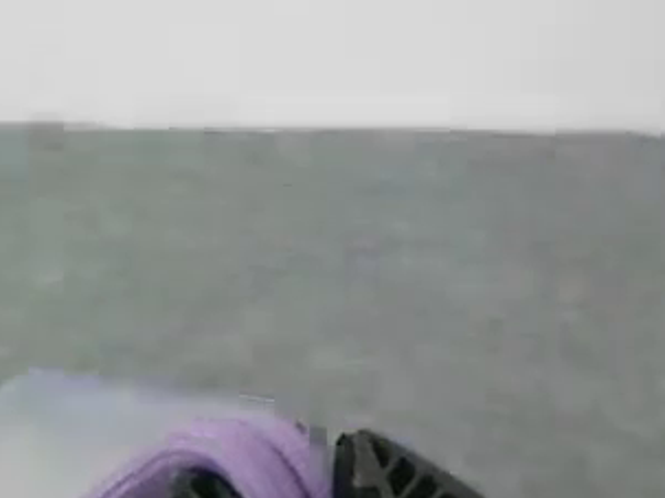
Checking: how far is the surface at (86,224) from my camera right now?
About 21.4 inches.
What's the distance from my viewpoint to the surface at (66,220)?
About 21.6 inches.
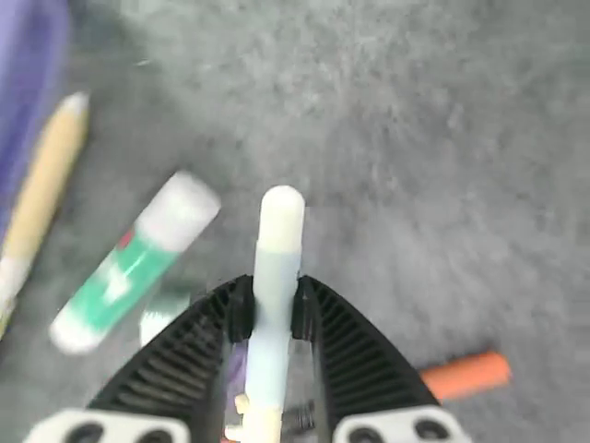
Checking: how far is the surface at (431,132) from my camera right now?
About 6.0 inches.
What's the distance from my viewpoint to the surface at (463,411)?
About 7.6 inches.
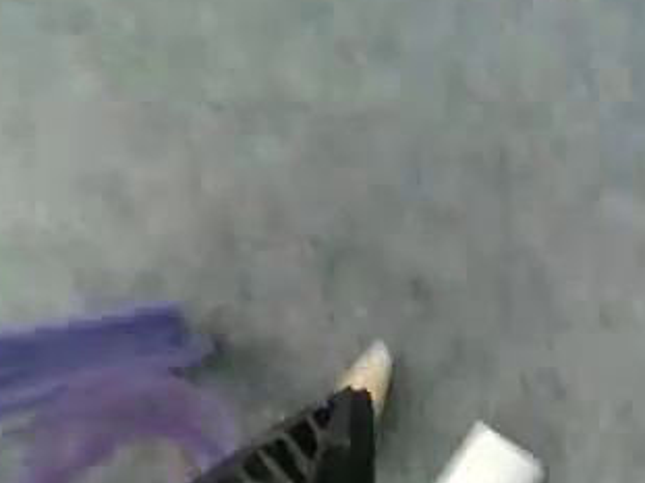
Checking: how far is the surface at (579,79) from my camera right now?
About 10.6 inches.
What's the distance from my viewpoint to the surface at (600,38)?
About 10.7 inches.
